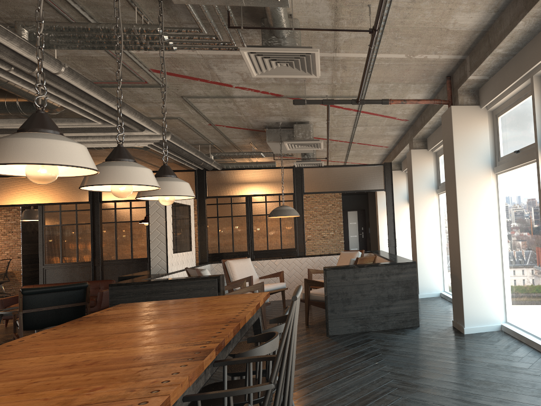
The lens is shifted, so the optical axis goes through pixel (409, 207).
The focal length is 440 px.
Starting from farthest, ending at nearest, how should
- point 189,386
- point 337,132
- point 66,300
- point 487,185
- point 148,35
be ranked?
point 337,132 → point 66,300 → point 487,185 → point 148,35 → point 189,386

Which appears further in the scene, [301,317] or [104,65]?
[301,317]

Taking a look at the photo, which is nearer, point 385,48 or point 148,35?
point 148,35

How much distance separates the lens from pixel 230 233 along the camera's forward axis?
10181 mm

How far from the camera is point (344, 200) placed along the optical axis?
668 inches

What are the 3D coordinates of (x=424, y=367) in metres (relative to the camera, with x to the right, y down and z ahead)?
(0.14, 1.44, 3.95)

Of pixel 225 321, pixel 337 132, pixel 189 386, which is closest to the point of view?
pixel 189 386

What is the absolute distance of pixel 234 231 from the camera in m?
10.2

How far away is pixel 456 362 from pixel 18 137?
349 cm

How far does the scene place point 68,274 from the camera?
9.53 meters

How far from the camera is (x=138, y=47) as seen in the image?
3.67 m

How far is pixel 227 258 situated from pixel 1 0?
7.52m

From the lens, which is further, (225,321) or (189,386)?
(225,321)

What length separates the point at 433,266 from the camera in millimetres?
7902

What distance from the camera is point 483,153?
5237mm

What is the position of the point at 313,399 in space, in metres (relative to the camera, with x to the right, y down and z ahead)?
(-0.73, 1.46, 3.34)

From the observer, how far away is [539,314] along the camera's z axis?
14.5 ft

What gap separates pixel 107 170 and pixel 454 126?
12.1 feet

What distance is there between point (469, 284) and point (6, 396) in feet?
13.8

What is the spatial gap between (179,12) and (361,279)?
3.38 metres

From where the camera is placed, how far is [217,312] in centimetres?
284

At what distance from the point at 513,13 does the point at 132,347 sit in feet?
11.6

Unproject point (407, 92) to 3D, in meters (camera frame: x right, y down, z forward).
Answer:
(-0.04, -1.56, 6.00)
